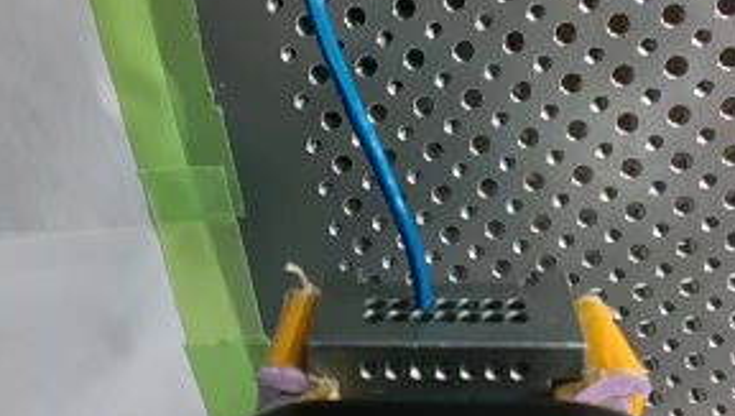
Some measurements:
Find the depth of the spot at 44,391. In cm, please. 40.5cm
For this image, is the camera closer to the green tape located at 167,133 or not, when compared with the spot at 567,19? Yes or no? No
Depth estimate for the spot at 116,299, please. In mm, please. 373mm
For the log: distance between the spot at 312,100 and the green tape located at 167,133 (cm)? 6.3cm
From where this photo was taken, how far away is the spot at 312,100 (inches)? 12.5in
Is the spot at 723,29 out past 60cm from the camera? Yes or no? No
